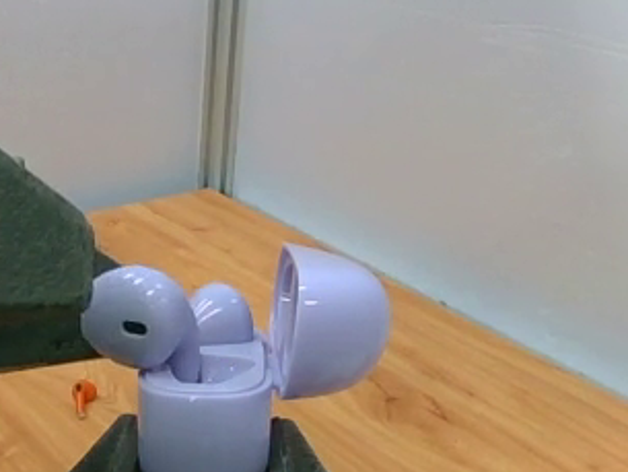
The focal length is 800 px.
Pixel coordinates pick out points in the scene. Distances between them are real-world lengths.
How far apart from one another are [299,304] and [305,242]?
0.73 m

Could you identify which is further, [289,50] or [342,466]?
[289,50]

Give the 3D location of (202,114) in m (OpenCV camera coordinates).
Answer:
(-0.131, -0.139, 0.948)

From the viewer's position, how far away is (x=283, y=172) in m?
0.91

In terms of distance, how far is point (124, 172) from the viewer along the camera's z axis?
0.90 meters

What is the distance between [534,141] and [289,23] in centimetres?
30.3

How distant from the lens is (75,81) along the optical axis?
817 mm

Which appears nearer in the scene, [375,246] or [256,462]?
[256,462]

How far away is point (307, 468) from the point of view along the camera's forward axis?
114 mm

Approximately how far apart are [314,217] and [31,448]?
0.47 meters

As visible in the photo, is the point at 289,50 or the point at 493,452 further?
the point at 289,50

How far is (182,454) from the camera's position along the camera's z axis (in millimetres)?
111

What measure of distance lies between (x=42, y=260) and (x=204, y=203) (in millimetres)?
829

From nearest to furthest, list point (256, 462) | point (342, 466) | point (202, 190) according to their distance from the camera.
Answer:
point (256, 462)
point (342, 466)
point (202, 190)

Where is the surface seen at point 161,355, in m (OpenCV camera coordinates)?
(-0.023, 0.018, 0.116)

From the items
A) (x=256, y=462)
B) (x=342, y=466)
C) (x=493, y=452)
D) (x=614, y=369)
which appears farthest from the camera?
(x=614, y=369)

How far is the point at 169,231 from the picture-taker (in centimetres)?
82.9

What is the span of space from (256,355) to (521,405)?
20.27 inches

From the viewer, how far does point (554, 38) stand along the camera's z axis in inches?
25.70

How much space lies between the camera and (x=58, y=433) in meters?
0.50

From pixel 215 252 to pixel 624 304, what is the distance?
1.222ft

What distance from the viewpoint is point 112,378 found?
56.6 cm

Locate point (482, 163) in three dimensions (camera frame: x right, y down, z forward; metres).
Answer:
(0.144, -0.060, 0.718)
